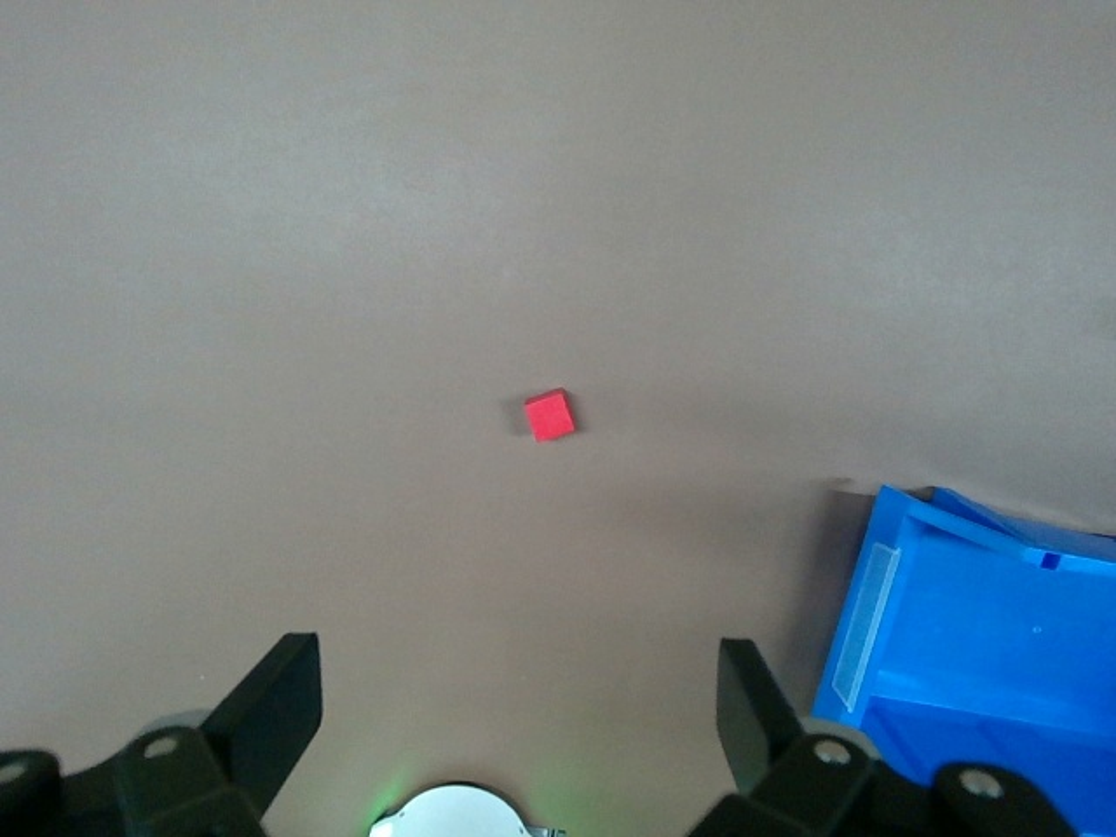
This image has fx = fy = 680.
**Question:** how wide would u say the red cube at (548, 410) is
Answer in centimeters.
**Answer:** approx. 4 cm

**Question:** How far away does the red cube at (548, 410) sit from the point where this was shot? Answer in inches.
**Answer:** approx. 24 in

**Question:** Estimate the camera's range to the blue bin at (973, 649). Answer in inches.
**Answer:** approx. 25 in

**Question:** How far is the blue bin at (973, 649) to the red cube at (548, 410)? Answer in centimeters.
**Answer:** approx. 47 cm

